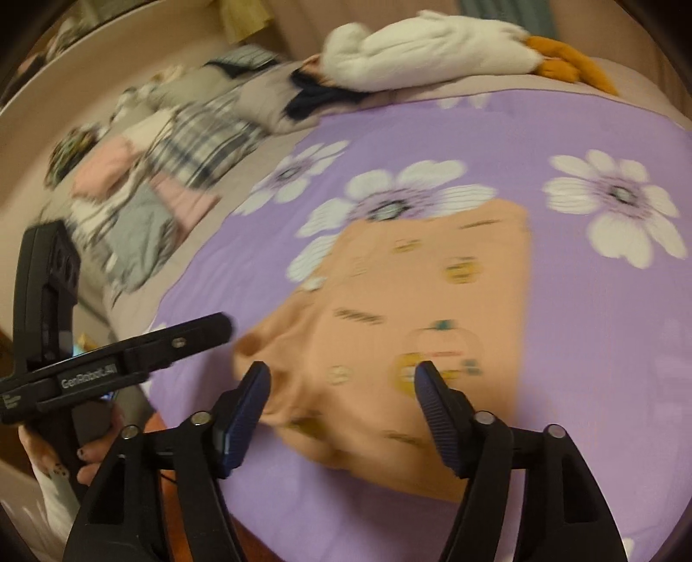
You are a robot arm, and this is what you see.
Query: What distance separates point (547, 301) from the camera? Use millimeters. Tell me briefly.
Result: In this image, the depth of point (547, 301) is roughly 172mm.
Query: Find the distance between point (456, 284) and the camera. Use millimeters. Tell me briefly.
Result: The scene depth at point (456, 284) is 163mm.
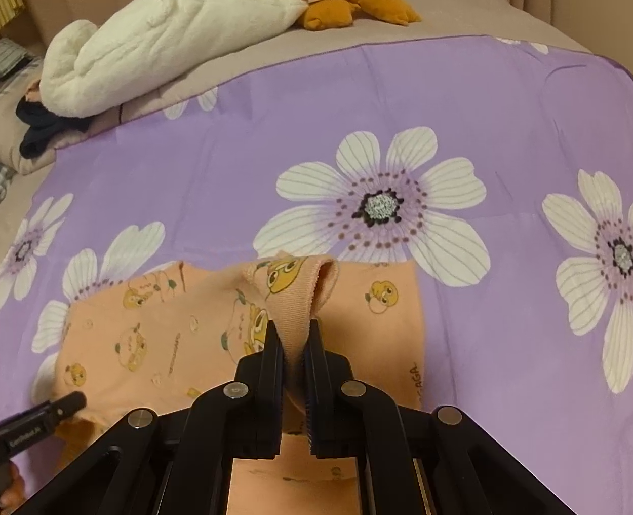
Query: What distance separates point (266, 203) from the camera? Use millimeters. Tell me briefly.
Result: In this image, the depth of point (266, 203) is roughly 333mm.
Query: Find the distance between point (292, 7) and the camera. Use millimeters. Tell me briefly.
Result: The scene depth at point (292, 7) is 468mm.
